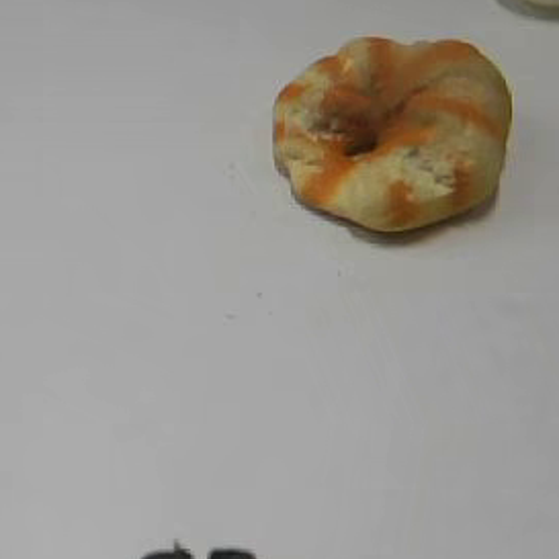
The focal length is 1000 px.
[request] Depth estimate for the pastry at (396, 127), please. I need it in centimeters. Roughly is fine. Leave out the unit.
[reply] 41
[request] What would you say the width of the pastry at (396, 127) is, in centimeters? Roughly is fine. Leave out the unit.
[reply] 9
